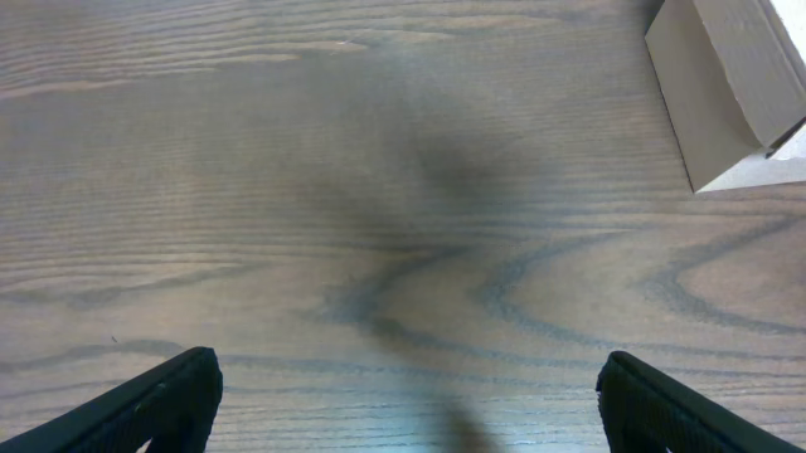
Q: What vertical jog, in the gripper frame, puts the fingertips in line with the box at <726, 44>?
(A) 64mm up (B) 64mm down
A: (A) 64mm up
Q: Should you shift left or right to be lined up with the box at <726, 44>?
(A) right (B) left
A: (A) right
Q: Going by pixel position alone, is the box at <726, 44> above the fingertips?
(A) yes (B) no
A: (A) yes
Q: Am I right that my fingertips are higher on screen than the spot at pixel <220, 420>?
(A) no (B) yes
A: (B) yes
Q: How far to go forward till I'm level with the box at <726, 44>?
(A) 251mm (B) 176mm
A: (B) 176mm
